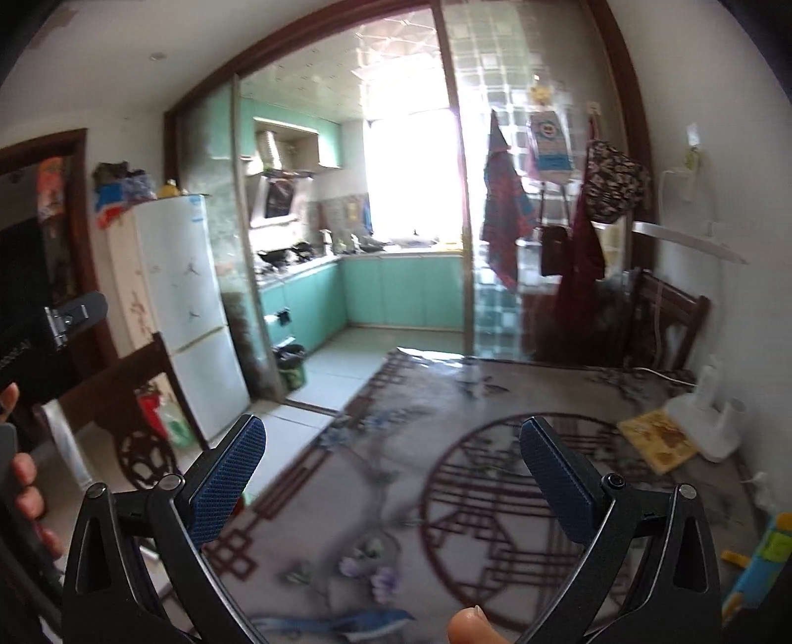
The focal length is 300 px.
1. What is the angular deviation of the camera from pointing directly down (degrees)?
69
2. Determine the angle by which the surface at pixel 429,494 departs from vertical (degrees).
90
